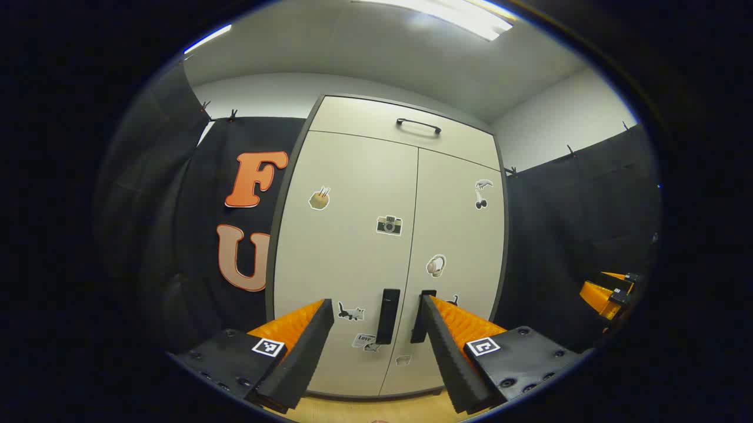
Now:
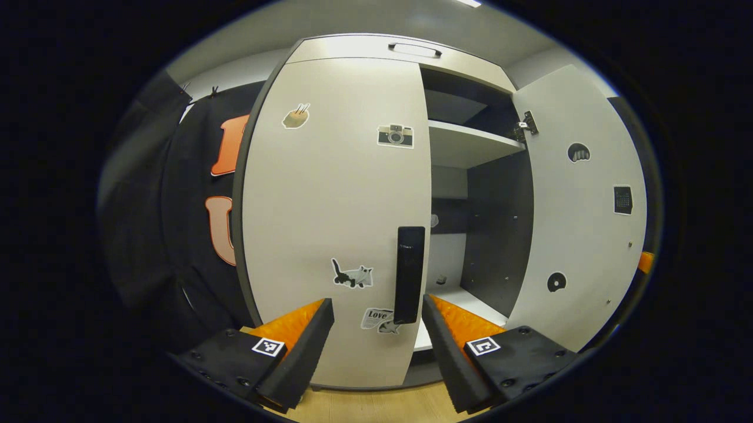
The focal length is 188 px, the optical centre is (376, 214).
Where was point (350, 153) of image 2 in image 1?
[357, 235]
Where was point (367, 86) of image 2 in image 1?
[374, 177]
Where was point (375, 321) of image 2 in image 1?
[362, 342]
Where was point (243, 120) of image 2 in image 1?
[261, 159]
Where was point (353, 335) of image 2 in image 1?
[345, 353]
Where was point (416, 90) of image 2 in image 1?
[412, 180]
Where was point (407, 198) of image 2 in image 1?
[391, 270]
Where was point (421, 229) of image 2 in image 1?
[398, 291]
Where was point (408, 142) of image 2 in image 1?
[397, 231]
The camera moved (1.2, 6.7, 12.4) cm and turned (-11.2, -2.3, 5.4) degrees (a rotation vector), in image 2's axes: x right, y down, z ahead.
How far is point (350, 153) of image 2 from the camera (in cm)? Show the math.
Match in image 1: (357, 235)
Lens distortion: too large to triangulate
Depth ≈ 22.5 cm
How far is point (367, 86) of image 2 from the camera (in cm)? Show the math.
Match in image 1: (374, 177)
Lens distortion: too large to triangulate
Depth ≈ 22.5 cm
